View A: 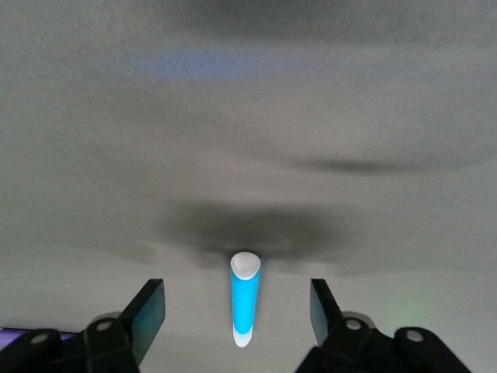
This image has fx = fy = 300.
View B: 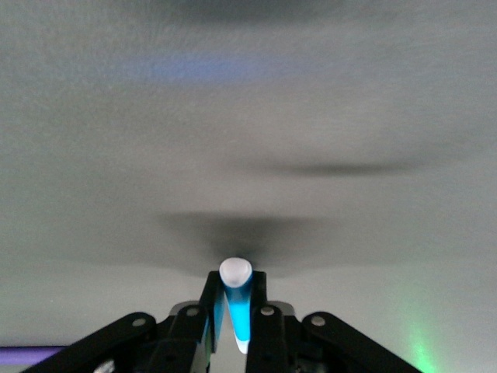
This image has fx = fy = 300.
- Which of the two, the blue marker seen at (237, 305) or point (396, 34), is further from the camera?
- Of the blue marker seen at (237, 305) and point (396, 34), the one sitting further away is the blue marker seen at (237, 305).
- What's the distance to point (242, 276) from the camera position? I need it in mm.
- The camera is separated from point (242, 276) by 137 millimetres.
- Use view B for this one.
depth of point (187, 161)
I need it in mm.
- The estimated depth of point (187, 161) from the camera is 99 millimetres.
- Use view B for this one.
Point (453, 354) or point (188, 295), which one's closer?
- The nearer to the camera, of point (188, 295) and point (453, 354), is point (188, 295).
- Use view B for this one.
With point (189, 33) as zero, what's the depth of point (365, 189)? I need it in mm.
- How much farther point (365, 189) is than point (189, 33) from the camera: 41 millimetres.
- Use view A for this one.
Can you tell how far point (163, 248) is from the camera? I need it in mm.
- Looking through the camera, point (163, 248) is about 157 millimetres away.
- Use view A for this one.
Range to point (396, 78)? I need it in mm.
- From where the picture was taken, point (396, 78) is about 80 millimetres away.
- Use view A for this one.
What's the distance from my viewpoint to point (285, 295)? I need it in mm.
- Point (285, 295) has a depth from the camera of 188 millimetres.
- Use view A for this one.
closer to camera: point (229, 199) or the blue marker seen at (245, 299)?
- For point (229, 199) versus the blue marker seen at (245, 299), closer to the camera is point (229, 199).
